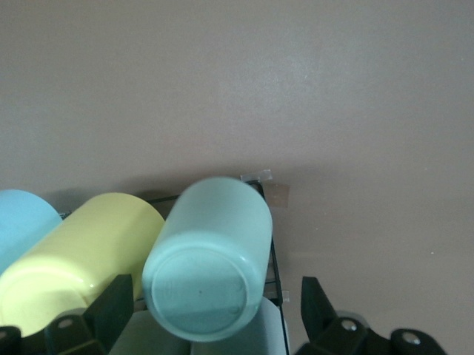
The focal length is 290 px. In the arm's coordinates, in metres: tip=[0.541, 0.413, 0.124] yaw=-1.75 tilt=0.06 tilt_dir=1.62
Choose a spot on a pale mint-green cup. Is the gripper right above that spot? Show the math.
Pale mint-green cup: at (211, 252)
Going straight down, the gripper lands at: (219, 282)
Offset right in the picture ~ -0.002 m
Offset up in the picture ~ 0.026 m
Picture right, in the arm's axes = (cos(yaw), sin(yaw)) = (cos(-1.75), sin(-1.75)) = (-0.178, -0.984)
Picture up, in the arm's axes = (-sin(yaw), cos(yaw)) = (0.984, -0.178)
Move = offset right * picture right + offset up * picture up = -0.002 * (-0.178, -0.984) + 0.026 * (0.984, -0.178) = (0.026, -0.003) m
Target = tip + move = (0.541, 0.413) + (0.026, -0.003) = (0.567, 0.410) m
Distance to move = sqrt(0.026**2 + (-0.003)**2) = 0.026 m
Lined up (within 0.02 m)? 0.026 >= 0.02, so no
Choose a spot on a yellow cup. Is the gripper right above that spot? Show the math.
Yellow cup: at (82, 255)
Going straight down, the gripper lands at: (219, 282)
Offset right in the picture ~ -0.068 m
Offset up in the picture ~ 0.023 m
Picture right, in the arm's axes = (cos(yaw), sin(yaw)) = (cos(-1.75), sin(-1.75)) = (-0.178, -0.984)
Picture up, in the arm's axes = (-sin(yaw), cos(yaw)) = (0.984, -0.178)
Move = offset right * picture right + offset up * picture up = -0.068 * (-0.178, -0.984) + 0.023 * (0.984, -0.178) = (0.035, 0.063) m
Target = tip + move = (0.541, 0.413) + (0.035, 0.063) = (0.576, 0.476) m
Distance to move = sqrt(0.035**2 + 0.063**2) = 0.072 m
Lined up (within 0.02 m)? 0.072 >= 0.02, so no
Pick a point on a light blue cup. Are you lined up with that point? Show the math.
Light blue cup: at (21, 220)
Going straight down, the gripper lands at: (219, 282)
Offset right in the picture ~ -0.131 m
Offset up in the picture ~ 0.030 m
Picture right, in the arm's axes = (cos(yaw), sin(yaw)) = (cos(-1.75), sin(-1.75)) = (-0.178, -0.984)
Picture up, in the arm's axes = (-sin(yaw), cos(yaw)) = (0.984, -0.178)
Move = offset right * picture right + offset up * picture up = -0.131 * (-0.178, -0.984) + 0.030 * (0.984, -0.178) = (0.053, 0.124) m
Target = tip + move = (0.541, 0.413) + (0.053, 0.124) = (0.594, 0.537) m
Distance to move = sqrt(0.053**2 + 0.124**2) = 0.135 m
Lined up (within 0.02 m)? 0.135 >= 0.02, so no
